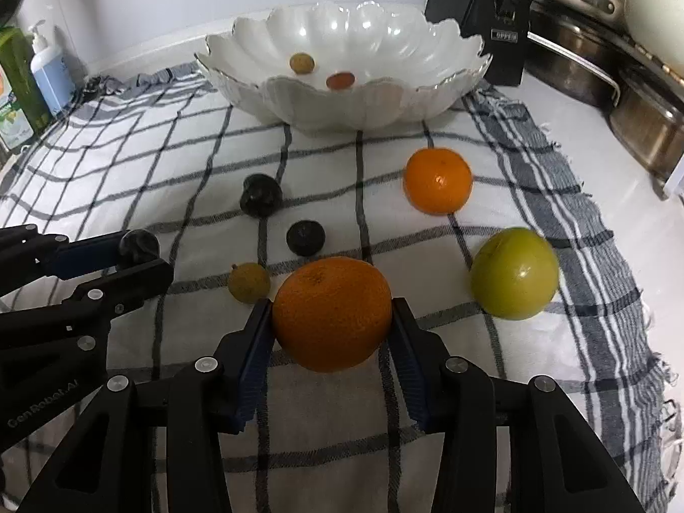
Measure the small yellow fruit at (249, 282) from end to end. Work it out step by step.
Actual size ≈ 2.1 cm
Edge pixels: (249, 263), (249, 304)
Size in the image = 304 - 263 = 41 px
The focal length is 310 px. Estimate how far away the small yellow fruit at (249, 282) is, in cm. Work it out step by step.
Distance from the camera = focal length * actual size / size in the image = 310 * 2.1 / 41 = 15.9 cm
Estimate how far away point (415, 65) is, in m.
0.315
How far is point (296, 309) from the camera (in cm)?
10.3
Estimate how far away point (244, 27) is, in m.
0.312
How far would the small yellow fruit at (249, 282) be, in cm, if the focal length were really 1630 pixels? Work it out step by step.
Distance from the camera = focal length * actual size / size in the image = 1630 * 2.1 / 41 = 83.5 cm
